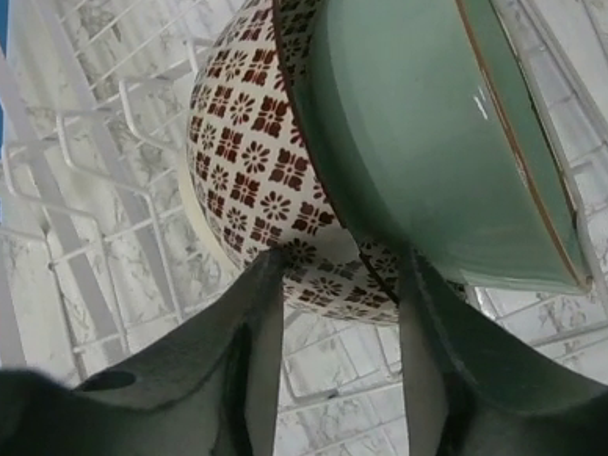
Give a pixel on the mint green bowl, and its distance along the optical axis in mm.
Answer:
(442, 107), 129 mm

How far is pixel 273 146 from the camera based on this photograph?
0.478ft

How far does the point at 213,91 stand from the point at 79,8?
1.176ft

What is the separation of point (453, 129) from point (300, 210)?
0.132ft

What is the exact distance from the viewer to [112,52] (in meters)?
0.453

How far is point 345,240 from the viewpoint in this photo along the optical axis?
0.143 meters

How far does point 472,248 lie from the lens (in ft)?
0.477

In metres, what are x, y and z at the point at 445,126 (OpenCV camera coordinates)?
(0.031, -0.022, 0.130)

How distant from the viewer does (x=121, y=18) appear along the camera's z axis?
44.4 centimetres

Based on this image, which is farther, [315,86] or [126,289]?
[126,289]

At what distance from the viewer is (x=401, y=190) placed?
140mm

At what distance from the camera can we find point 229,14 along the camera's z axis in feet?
1.322

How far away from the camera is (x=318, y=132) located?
148 millimetres

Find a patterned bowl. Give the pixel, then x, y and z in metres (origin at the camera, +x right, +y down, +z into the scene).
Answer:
(254, 152), at (-0.012, -0.018, 0.150)

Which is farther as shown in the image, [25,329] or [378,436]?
[25,329]

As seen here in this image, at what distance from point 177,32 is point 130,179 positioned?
0.366ft

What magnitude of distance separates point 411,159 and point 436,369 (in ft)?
0.214

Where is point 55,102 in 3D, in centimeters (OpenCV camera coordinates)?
(-19.2, -9.8, 48.5)

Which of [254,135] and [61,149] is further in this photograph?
[61,149]
